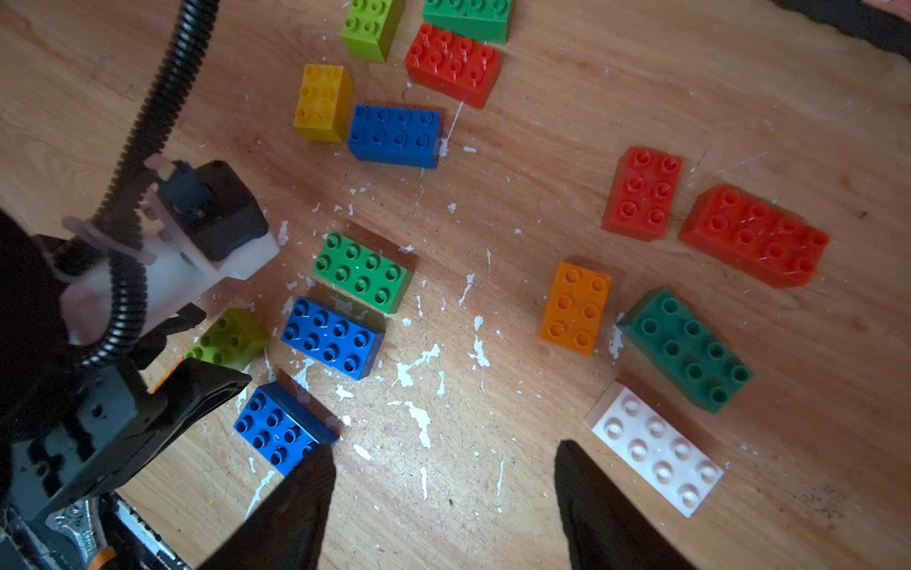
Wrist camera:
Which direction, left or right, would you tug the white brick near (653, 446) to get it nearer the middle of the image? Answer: left
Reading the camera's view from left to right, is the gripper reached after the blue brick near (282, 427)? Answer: yes
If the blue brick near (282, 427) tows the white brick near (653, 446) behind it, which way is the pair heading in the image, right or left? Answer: left
